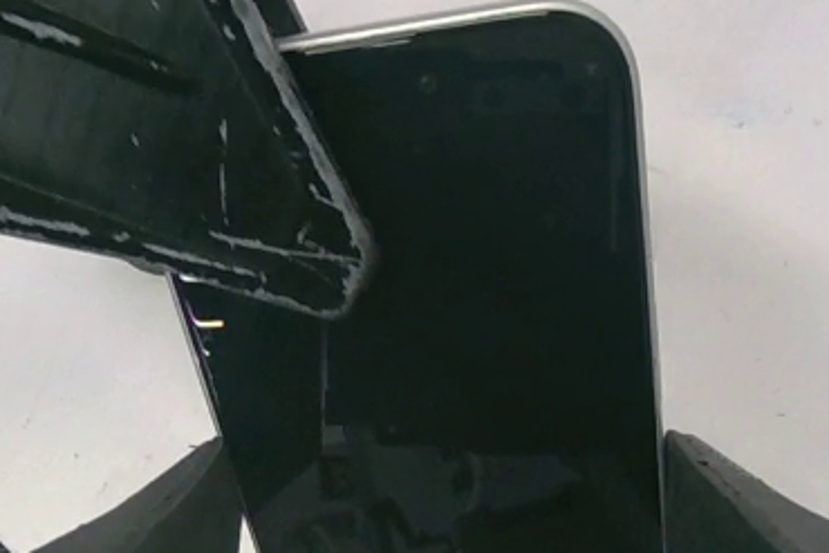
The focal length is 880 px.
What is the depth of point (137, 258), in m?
0.111
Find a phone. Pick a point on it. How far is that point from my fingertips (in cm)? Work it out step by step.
Where the fingertips would meet: pixel (454, 457), depth ≈ 14.9 cm
Phone: pixel (446, 444), depth ≈ 13.9 cm
Forward = object depth − fingertip depth = 13.9 − 14.9 = -1.0 cm
Right of the fingertips ≈ -0.1 cm
Down from the fingertips ≈ -0.3 cm
Straight-line distance = √(forward² + right² + down²) = √((-1.0)² + (-0.1)² + (-0.3)²) = 1.0 cm
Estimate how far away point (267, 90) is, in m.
0.107
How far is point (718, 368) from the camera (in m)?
0.299
